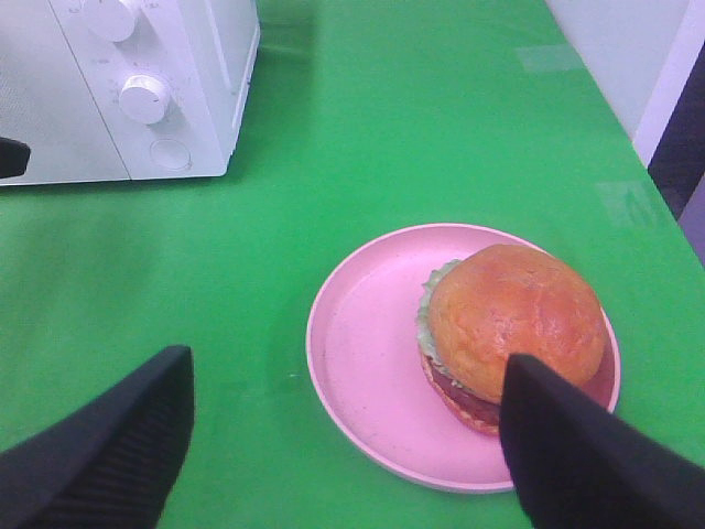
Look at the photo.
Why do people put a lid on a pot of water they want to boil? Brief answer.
traps heat, boils faster
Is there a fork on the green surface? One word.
No
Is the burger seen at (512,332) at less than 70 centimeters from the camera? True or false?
true
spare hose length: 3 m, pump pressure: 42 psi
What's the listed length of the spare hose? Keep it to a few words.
3 m
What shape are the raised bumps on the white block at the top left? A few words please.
round, like short cylinders
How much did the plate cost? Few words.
can't tell from a photo
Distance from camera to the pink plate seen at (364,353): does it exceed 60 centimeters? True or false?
false
